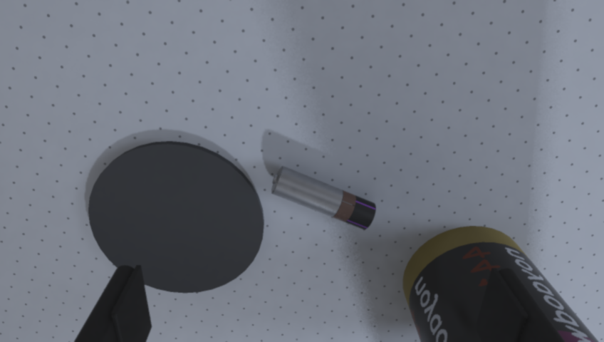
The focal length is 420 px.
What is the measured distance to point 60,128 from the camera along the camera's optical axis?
0.642 ft

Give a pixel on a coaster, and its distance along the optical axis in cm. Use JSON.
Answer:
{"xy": [176, 216], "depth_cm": 21.2}

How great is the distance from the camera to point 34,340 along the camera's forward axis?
9.84 inches

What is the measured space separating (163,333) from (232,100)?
0.149 metres

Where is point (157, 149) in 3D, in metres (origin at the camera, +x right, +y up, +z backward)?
(-0.067, 0.010, -0.196)

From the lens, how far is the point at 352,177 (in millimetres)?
209

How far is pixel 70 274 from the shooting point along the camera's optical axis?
0.230 meters

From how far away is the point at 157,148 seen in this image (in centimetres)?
19.6

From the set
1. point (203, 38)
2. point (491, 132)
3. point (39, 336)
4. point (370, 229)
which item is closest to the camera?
point (203, 38)

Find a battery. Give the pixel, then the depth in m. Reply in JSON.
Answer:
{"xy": [323, 198], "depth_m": 0.198}

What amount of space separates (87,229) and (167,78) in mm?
93

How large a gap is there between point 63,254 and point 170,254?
58 mm

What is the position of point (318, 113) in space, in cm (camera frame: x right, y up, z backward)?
(0.7, 2.6, -19.5)

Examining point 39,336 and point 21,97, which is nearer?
point 21,97

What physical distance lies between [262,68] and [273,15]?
2.3cm

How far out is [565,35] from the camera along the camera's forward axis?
182mm

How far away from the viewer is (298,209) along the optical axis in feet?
0.708

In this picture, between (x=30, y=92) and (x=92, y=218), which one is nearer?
(x=30, y=92)

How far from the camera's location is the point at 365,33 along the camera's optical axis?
181mm
